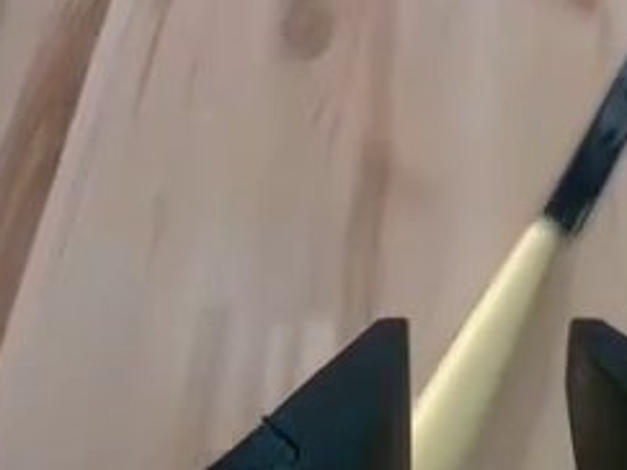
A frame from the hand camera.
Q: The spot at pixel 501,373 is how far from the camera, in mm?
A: roughly 240mm
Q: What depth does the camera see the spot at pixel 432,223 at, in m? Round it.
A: roughly 0.27m
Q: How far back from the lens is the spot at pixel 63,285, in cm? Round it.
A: roughly 24cm
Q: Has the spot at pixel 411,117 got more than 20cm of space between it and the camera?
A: yes
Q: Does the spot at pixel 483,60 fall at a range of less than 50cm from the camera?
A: yes
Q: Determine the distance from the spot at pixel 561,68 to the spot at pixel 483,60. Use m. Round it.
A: roughly 0.03m
